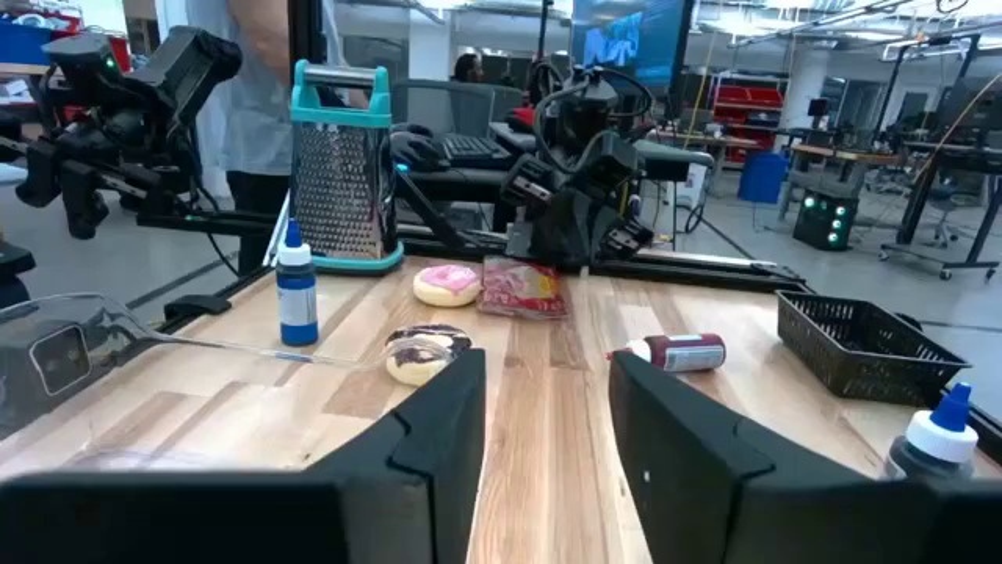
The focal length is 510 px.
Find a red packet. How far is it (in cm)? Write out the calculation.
Location: (520, 295)
Edge pixels: (482, 283), (560, 293)
Span in pixels = √((560 - 482)² + (293 - 283)²) = 79 px
True span ≈ 9.8 cm
Depth = focal length × true span / span in pixels = 510 × 9.8 / 79 = 63.3 cm
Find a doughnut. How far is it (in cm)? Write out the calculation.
Location: (446, 284)
Edge pixels: (414, 285), (481, 285)
Span in pixels = 481 - 414 = 67 px
True span ≈ 7.9 cm
Depth = focal length × true span / span in pixels = 510 × 7.9 / 67 = 60.1 cm
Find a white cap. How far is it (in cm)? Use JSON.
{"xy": [947, 445], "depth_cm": 26.7}
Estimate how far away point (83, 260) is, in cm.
287.9
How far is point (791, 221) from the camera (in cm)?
512.7
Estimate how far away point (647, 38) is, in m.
1.044
